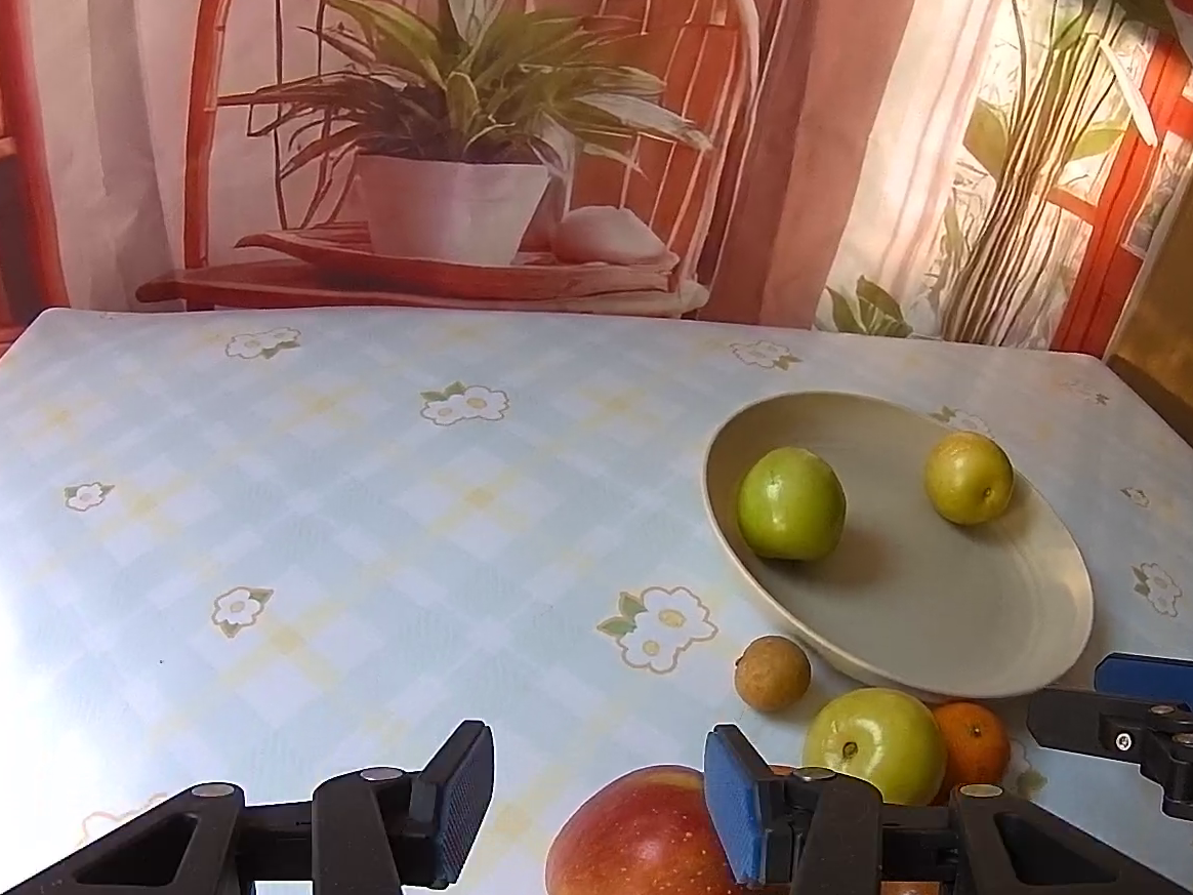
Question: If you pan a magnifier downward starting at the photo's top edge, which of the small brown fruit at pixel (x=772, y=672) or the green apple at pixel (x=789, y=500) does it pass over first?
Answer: The green apple.

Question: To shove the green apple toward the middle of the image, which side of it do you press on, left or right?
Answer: Right.

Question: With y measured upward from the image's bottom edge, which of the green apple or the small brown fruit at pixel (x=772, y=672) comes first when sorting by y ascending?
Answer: The small brown fruit.

